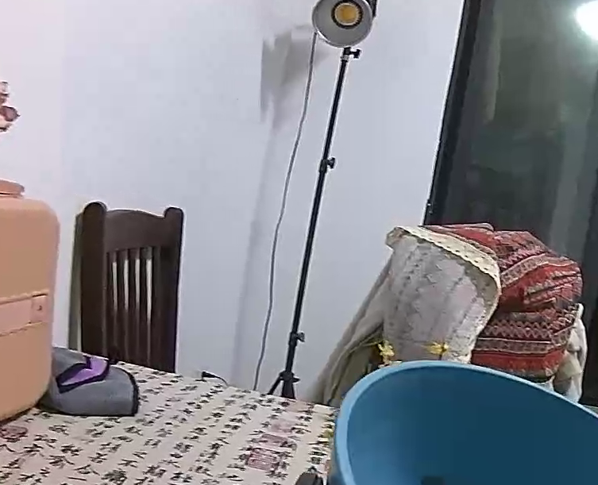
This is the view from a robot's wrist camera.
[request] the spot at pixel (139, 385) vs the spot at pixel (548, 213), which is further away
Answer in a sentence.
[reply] Of the spot at pixel (139, 385) and the spot at pixel (548, 213), the one farther from the camera is the spot at pixel (548, 213).
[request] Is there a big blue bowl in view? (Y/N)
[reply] Y.
